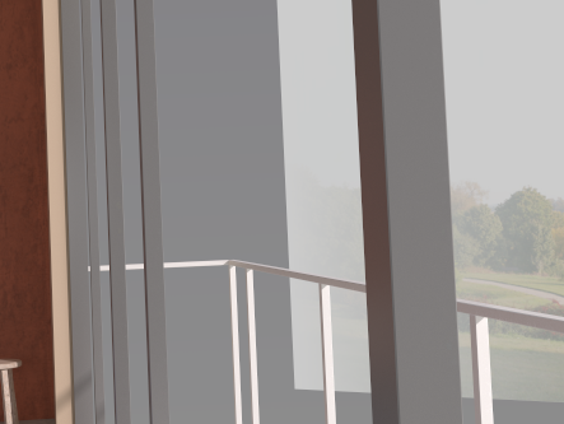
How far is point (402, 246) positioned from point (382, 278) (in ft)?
0.08

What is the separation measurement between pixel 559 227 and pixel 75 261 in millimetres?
16980

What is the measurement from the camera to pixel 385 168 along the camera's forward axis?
2.04 ft

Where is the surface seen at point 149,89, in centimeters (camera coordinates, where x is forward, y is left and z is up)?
(231, 27, 25)

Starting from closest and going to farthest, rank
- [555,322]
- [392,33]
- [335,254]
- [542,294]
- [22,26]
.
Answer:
[392,33] < [555,322] < [22,26] < [542,294] < [335,254]

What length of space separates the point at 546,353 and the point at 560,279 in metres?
1.39

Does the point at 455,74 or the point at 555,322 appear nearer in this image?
the point at 555,322

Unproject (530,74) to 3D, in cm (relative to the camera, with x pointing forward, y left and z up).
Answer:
(2144, -462, 258)

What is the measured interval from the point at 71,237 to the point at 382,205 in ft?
16.0

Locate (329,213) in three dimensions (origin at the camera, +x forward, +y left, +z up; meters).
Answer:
(23.32, -0.95, -0.02)

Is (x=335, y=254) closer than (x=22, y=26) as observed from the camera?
No

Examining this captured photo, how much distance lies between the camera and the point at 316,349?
77.2 ft

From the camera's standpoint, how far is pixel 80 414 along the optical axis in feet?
17.7

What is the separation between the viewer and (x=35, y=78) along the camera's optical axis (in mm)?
5957

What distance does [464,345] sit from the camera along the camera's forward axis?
22.1 meters

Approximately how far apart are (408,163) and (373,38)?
0.24 feet

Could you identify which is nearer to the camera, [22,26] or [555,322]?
[555,322]

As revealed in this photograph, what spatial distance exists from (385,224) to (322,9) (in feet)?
75.7

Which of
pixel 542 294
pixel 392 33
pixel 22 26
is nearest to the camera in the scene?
pixel 392 33

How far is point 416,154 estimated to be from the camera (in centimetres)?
63

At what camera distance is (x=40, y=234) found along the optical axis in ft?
19.5

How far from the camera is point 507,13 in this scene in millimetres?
21596

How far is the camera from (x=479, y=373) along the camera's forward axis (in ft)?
8.38
